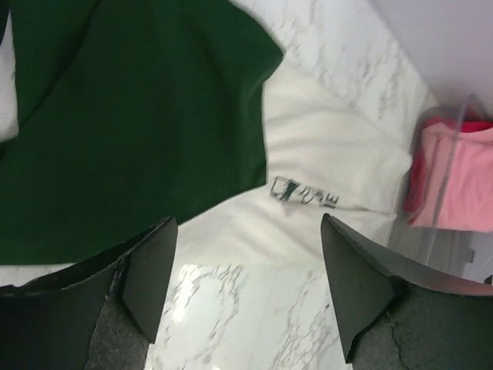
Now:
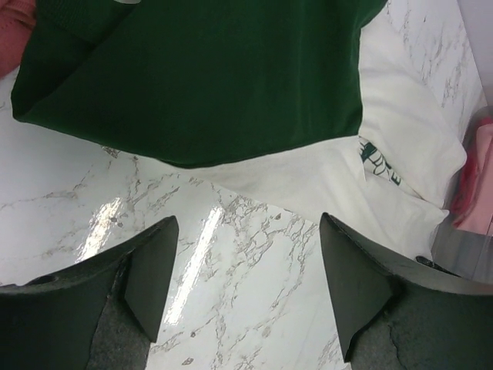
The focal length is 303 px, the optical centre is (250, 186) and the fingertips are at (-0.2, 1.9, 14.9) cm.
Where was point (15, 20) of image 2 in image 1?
out of view
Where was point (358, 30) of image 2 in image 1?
[253, 93]
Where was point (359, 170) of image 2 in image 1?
[277, 210]
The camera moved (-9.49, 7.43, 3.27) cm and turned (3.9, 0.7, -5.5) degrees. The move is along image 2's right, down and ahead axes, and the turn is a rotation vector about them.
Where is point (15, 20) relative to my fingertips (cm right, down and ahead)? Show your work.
In image 1: out of view, so can't triangulate
Estimated depth ≈ 13.7 cm
Right of the camera ≈ -10.8 cm
Down from the camera ≈ -7.6 cm
From the fingertips = (right, down, depth) - fingertips = (-10.8, -7.6, 13.7) - (-0.2, 1.9, 14.9) = (-10.6, -9.5, -1.2) cm
Between the fingers? no
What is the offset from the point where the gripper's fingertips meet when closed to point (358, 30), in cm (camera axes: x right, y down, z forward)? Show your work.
In image 1: (253, 93)
Lens distortion: small
Without the rotation = (253, 93) rotated by (-3.9, -0.7, 5.5) degrees = (257, 116)
Disparity in x = 257 - 358 = -101 px
Pixels from centre = 257 - 250 = 7 px
Depth = (focal length * move right - pixels from centre * move ahead) / disparity = (303 * (-9.49) - 7 * 3.27) / (-101) = (-2875.47 - 22.89) / (-101) = -2898.36 / (-101) = 28.7 cm
Right of the camera = (x - centre x) * depth / focal length = (358 - 250) * 28.7 / 303 = 10.2 cm
Down from the camera = (y - centre y) * depth / focal length = (30 - 186) * 28.7 / 303 = -14.8 cm
From the fingertips = (right, down, depth) - fingertips = (10.2, -14.8, 28.7) - (-0.2, 1.9, 14.9) = (10.4, -16.7, 13.8) cm
Between the fingers? no
